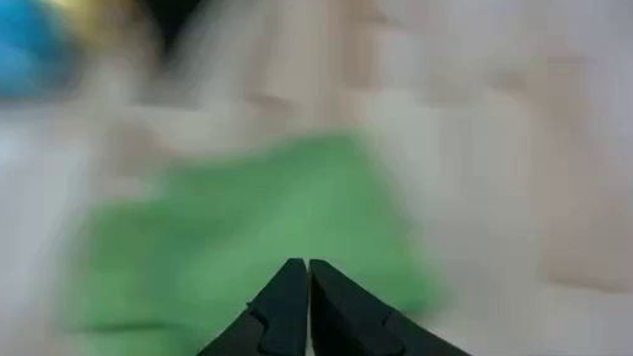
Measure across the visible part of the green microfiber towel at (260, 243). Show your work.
Real size: about 18.9 cm
Edges: (73, 282), (403, 215)
Apparent size = sqrt((403 - 73)^2 + (282 - 215)^2) = 337 px
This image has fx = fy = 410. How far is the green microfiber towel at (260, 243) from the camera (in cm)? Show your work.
Depth = focal length * real size / apparent size = 410 * 18.9 / 337 = 23.0 cm
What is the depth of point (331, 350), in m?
0.08
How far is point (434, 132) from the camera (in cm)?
24.6
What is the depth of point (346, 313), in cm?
7.3
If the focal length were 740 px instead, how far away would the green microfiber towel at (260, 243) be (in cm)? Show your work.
Depth = focal length * real size / apparent size = 740 * 18.9 / 337 = 41.5 cm
